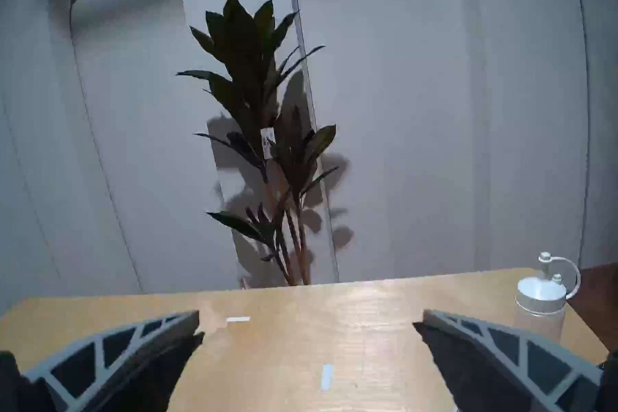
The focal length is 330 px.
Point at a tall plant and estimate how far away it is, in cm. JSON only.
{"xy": [242, 41], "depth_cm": 114.9}
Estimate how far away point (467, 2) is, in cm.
140.2
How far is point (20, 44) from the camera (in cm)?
147.0
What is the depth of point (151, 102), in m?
1.708
